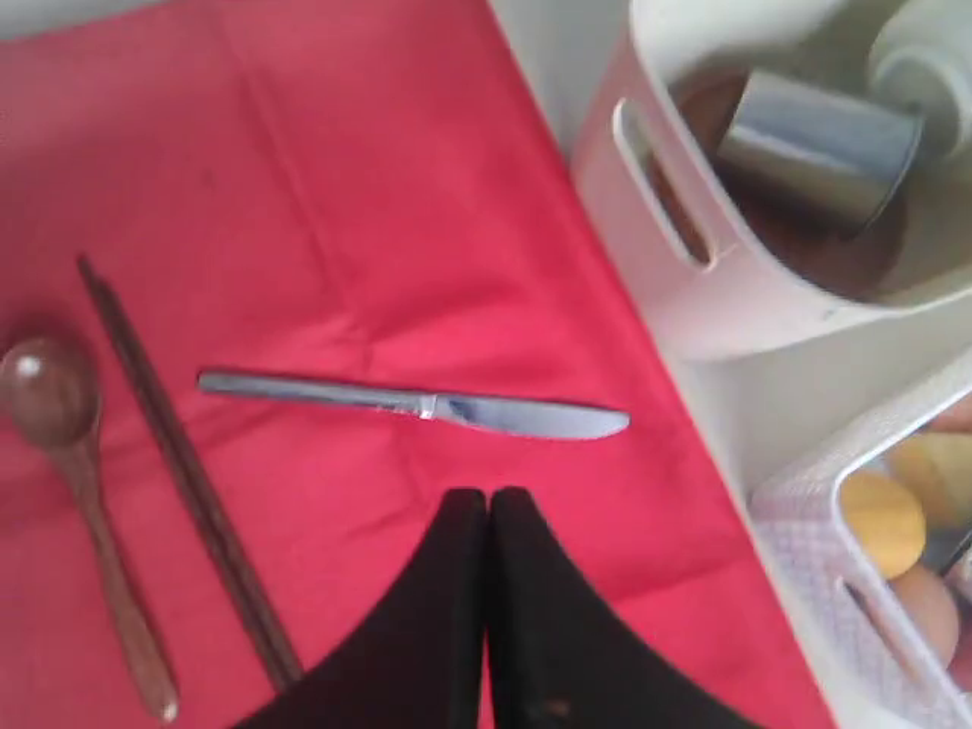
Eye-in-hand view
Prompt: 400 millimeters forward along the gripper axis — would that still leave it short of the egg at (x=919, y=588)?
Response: no

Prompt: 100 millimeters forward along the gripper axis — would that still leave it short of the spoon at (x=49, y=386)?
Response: yes

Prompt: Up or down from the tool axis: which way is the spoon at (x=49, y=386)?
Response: down

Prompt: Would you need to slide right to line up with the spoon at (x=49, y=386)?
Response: no

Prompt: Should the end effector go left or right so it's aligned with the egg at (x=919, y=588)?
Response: right

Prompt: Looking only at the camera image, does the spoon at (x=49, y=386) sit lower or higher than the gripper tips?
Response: higher

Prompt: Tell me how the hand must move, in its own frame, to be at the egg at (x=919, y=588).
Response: right by 200 millimeters, down by 155 millimeters and forward by 180 millimeters

